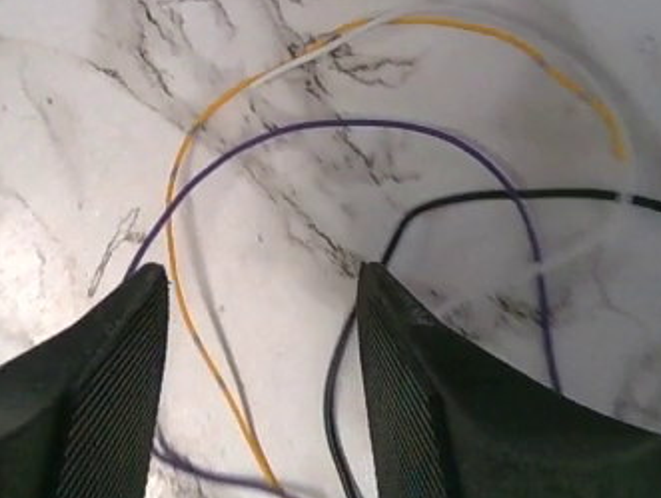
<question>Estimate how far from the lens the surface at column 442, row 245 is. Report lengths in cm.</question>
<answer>About 21.9 centimetres.</answer>
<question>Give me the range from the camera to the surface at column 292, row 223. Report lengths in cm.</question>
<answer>Looks like 22.0 centimetres.</answer>
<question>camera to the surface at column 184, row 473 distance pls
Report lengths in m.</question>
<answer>Its depth is about 0.225 metres.</answer>
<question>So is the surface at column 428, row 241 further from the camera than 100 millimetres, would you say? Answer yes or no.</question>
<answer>yes</answer>
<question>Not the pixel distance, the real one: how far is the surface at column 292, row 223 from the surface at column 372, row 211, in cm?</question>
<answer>Around 2.2 centimetres, point to point.</answer>
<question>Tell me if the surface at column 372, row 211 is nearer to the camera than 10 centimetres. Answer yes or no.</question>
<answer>no</answer>
